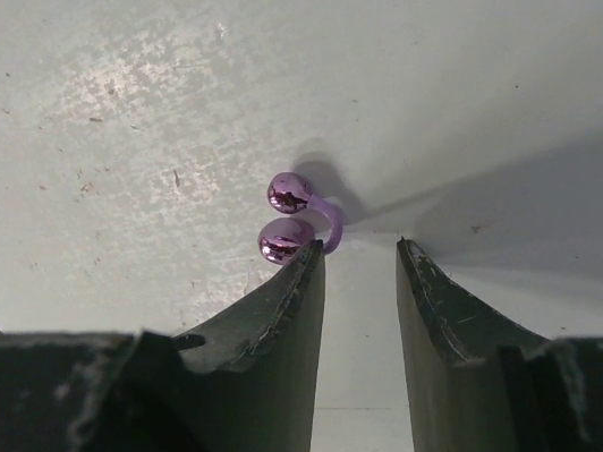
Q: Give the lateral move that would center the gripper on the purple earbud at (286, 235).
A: It comes to 2.4 cm to the left.
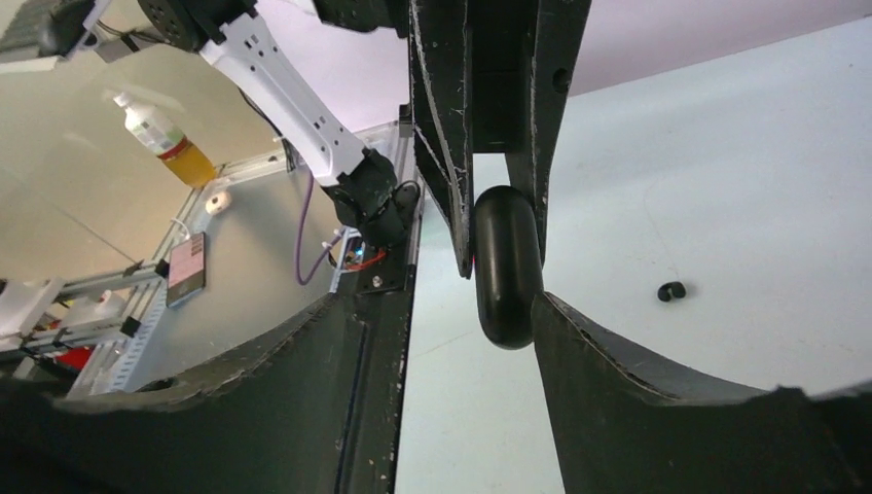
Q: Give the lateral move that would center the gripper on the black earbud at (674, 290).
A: It comes to 24.2 cm to the right.
